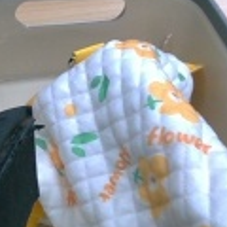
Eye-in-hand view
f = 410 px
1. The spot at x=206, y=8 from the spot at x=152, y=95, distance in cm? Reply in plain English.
In the real scene, the spot at x=206, y=8 and the spot at x=152, y=95 are separated by 12.9 centimeters, point to point.
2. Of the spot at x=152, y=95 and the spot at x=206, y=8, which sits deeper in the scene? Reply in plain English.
For the spot at x=152, y=95 versus the spot at x=206, y=8, the deeper object is the spot at x=206, y=8.
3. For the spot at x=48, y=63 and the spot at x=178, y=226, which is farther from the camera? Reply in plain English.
Depth comparison of the spot at x=48, y=63 and the spot at x=178, y=226: the farther is the spot at x=48, y=63.
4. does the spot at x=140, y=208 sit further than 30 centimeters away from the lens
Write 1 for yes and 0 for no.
0
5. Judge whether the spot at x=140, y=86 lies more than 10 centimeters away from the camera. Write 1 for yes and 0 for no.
1
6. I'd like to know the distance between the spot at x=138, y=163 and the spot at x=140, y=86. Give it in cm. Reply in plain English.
The spot at x=138, y=163 and the spot at x=140, y=86 sit about 3.8 centimeters from each other.
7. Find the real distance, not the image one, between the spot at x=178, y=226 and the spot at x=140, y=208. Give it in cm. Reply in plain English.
The spot at x=178, y=226 and the spot at x=140, y=208 sit about 2.9 centimeters from each other.
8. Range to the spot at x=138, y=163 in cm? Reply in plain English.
In camera coordinates, the spot at x=138, y=163 has a depth of 19.7 centimeters.
